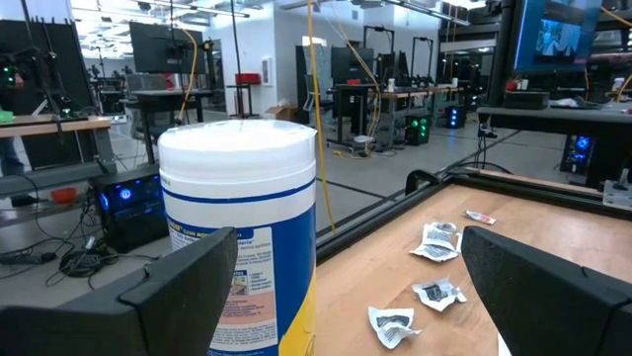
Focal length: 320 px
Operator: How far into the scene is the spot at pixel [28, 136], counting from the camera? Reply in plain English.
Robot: Roughly 2.03 meters.
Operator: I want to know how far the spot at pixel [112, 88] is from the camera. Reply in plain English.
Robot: I'd say 4.13 meters.
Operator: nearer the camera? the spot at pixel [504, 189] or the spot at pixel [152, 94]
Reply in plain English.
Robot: The spot at pixel [504, 189], I think.
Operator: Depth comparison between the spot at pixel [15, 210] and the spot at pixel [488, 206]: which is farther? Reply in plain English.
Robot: The spot at pixel [15, 210] sits farther back.
